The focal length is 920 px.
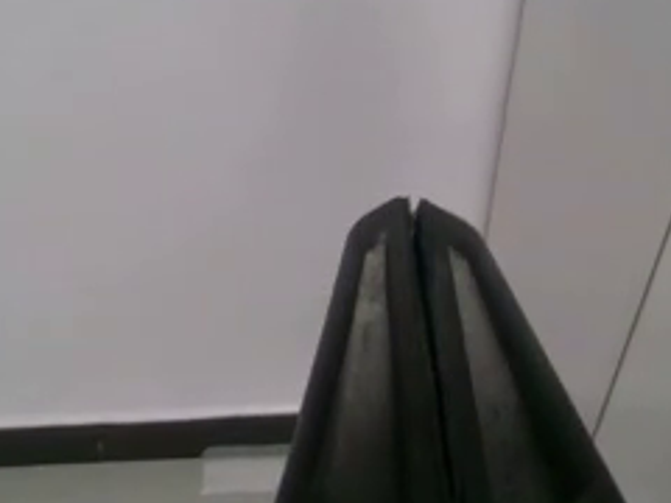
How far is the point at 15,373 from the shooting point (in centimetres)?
78.5

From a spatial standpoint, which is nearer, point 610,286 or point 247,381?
point 610,286

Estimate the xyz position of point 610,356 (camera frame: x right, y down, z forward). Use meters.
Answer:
(0.136, 0.052, 0.454)

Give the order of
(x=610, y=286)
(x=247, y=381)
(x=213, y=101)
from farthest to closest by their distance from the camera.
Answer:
(x=247, y=381) > (x=213, y=101) > (x=610, y=286)

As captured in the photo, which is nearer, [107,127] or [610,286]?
[610,286]

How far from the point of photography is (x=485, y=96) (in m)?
0.627

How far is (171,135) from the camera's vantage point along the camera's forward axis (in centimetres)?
62.9

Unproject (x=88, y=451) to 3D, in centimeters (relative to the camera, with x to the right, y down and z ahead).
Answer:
(-23.4, 18.8, 85.2)

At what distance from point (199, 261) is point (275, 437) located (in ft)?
0.778

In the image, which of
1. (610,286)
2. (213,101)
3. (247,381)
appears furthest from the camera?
(247,381)

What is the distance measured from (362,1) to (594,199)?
0.203 meters

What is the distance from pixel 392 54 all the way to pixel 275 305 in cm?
24.8

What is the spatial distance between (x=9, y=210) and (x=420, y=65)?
1.022 feet

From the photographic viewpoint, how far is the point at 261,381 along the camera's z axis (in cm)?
81.9

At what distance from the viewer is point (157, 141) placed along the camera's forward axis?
2.072 feet

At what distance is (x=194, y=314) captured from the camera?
0.750 metres

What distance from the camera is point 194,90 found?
607 mm

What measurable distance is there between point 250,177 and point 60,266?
0.560ft

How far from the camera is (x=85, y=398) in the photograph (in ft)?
2.667

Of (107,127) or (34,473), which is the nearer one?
(107,127)

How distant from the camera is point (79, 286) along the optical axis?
0.720m

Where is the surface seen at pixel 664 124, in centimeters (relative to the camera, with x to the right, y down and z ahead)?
(13.5, -5.2, 37.8)

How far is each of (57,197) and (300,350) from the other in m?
0.252
